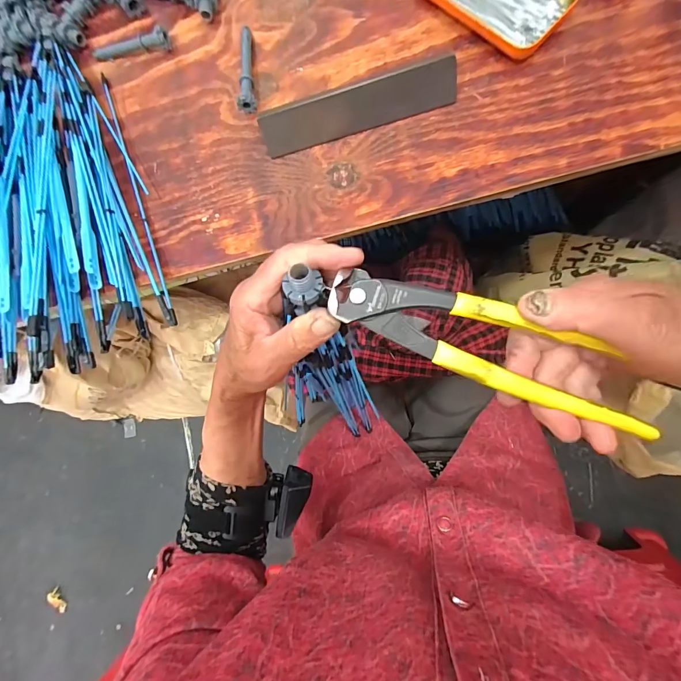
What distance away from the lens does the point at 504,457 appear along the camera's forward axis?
0.444 meters

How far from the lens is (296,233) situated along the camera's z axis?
14.40 inches

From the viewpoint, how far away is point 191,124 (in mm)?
401

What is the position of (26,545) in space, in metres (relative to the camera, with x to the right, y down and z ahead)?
(-1.106, 0.721, 1.269)

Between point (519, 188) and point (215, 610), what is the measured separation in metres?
0.429

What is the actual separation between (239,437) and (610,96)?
45.3 centimetres

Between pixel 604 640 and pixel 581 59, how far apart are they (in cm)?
45.2

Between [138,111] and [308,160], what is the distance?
0.218 metres

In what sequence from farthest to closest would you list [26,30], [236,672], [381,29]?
[26,30] > [381,29] > [236,672]

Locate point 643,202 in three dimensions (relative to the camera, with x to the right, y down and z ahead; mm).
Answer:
(785, -358, 935)

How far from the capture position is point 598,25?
34.1 cm

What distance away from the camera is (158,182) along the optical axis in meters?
0.398

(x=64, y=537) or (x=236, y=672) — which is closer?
(x=236, y=672)

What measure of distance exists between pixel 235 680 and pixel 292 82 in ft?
1.614

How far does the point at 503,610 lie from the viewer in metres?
0.202

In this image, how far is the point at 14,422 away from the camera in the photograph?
1321 mm

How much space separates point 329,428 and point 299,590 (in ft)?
0.936

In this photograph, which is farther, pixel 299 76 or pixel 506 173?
pixel 299 76

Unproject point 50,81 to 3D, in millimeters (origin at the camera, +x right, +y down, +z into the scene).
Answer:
(-313, -279, 389)

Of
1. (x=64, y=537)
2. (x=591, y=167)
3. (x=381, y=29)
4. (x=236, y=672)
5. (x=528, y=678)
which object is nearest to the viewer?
(x=528, y=678)

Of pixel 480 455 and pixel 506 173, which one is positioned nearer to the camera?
pixel 506 173

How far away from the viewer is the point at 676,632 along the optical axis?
0.602 feet

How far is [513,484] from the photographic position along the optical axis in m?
0.427
